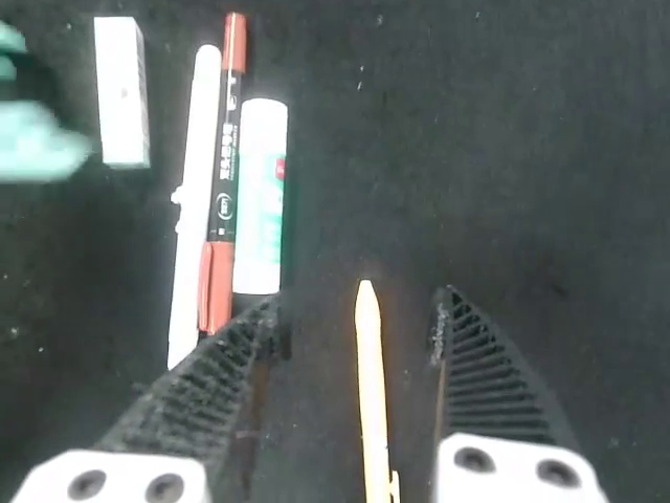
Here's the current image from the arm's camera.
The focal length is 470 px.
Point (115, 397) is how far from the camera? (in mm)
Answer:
Point (115, 397) is at a depth of 204 millimeters.
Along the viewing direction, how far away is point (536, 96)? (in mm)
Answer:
From the lens, point (536, 96) is about 229 millimeters away.
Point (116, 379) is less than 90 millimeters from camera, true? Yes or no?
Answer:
No.
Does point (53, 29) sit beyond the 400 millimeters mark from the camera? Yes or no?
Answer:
No.
